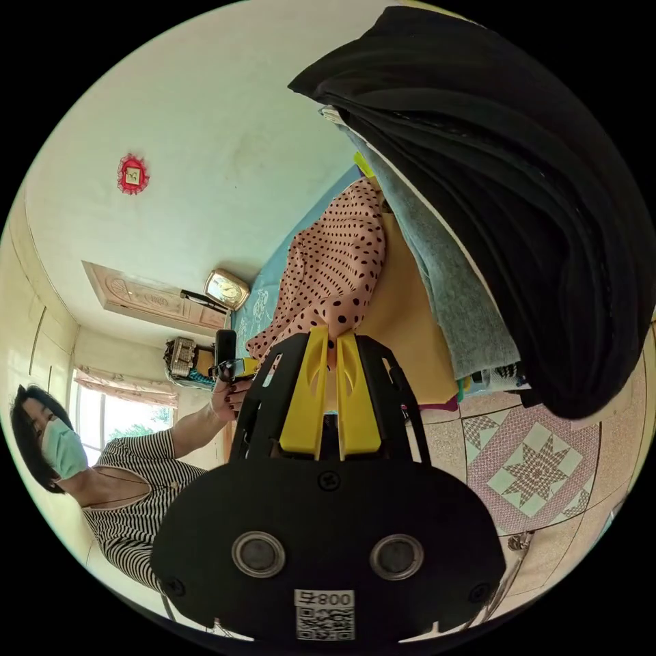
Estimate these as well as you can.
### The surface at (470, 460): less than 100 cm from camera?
yes

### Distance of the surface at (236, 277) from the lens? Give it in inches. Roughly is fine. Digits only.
48

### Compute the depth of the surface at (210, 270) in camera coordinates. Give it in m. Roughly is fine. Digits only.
1.17

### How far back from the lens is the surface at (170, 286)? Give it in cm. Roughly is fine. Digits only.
126

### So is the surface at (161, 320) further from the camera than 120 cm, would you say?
yes

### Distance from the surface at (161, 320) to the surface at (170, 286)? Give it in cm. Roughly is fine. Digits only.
94

